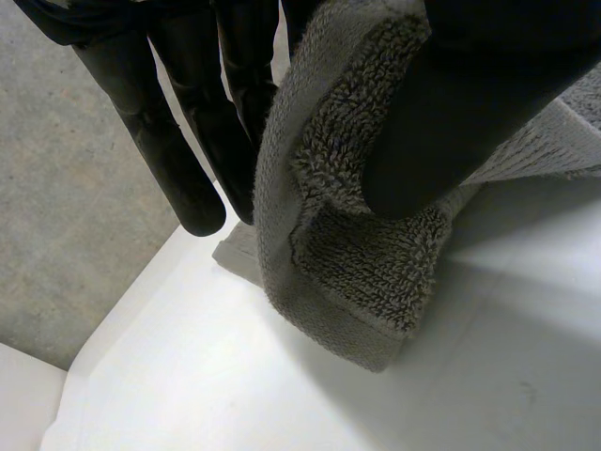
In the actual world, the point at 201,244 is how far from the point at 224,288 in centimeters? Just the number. 15
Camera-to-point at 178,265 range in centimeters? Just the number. 46
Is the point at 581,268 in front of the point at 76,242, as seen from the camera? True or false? true
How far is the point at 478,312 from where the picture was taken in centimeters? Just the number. 13
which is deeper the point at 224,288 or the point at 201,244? point at 201,244
